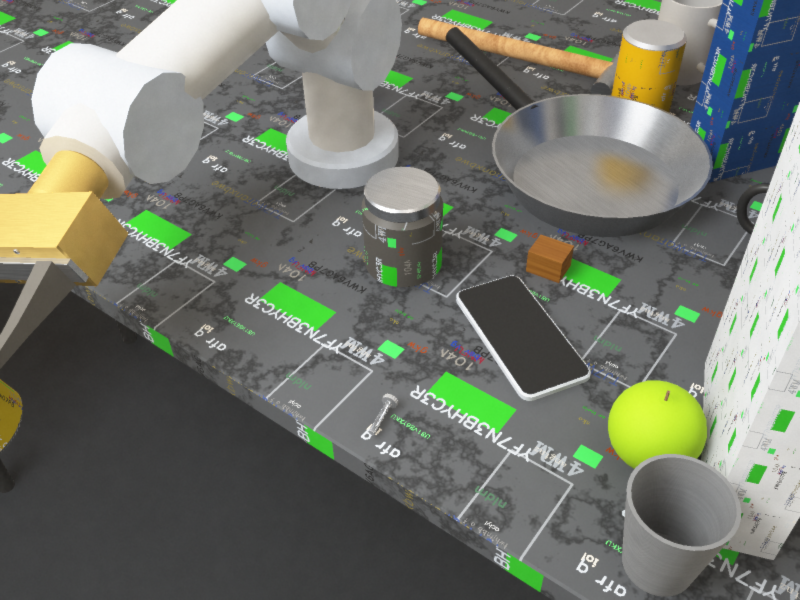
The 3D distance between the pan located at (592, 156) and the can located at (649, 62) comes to 4.9 in.
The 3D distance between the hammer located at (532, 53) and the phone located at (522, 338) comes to 20.8 in.
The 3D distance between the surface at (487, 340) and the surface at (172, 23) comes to 15.6 in.
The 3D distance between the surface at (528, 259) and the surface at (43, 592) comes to 39.2 in.
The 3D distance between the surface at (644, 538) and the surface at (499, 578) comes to 32.8 in.
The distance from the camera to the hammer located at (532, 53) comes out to 44.6 in.
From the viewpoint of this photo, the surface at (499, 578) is 52.3 in away.
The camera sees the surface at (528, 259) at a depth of 32.8 in.
